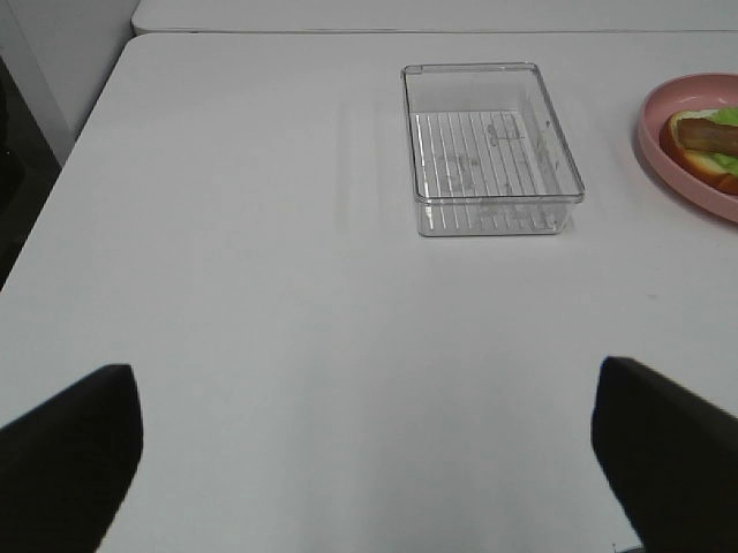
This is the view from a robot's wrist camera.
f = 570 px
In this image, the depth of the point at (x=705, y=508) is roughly 8.7 cm.
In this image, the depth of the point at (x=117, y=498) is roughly 11.0 cm.
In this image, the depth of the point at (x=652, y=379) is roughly 10.5 cm.
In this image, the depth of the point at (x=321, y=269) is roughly 45.8 cm.
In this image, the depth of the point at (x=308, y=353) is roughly 40.8 cm.
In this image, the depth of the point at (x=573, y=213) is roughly 49.9 cm.
